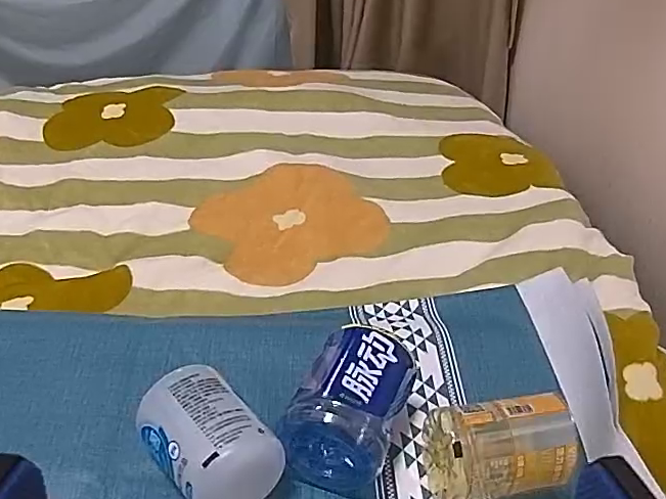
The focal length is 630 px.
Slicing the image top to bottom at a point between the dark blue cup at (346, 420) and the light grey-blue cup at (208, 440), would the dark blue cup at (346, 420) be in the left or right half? Right.
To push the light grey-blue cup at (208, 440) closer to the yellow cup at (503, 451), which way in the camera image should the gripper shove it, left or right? Right.
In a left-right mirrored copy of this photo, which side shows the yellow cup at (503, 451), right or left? Left.
